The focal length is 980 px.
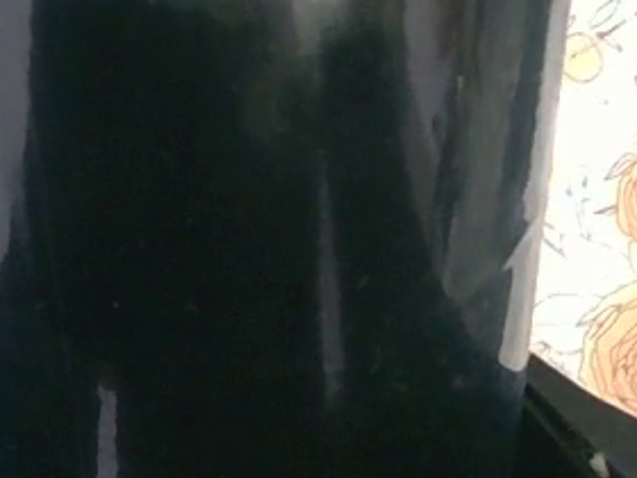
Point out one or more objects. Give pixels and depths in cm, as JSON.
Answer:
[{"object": "long black tube", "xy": [242, 64], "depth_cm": 7.1}]

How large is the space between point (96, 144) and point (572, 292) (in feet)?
0.659

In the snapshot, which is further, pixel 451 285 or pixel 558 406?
pixel 558 406

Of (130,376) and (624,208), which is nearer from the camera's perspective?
(130,376)

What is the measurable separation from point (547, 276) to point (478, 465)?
6.49 inches

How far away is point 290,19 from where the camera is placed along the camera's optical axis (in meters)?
0.070

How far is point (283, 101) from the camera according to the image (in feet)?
0.237

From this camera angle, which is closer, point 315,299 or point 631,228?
point 315,299

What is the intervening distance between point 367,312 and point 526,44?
0.027 meters

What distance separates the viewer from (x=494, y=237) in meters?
0.089

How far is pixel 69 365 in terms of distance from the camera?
0.081m

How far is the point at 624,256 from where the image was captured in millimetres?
254

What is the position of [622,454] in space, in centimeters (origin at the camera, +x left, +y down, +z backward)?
(-2.9, 2.0, -9.5)

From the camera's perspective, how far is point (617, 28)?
9.94 inches

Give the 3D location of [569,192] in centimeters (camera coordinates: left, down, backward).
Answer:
(-6.4, -1.2, -25.5)

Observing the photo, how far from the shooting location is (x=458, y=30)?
7.7 centimetres

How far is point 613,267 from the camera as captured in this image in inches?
10.01

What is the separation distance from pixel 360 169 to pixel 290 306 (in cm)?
1.2
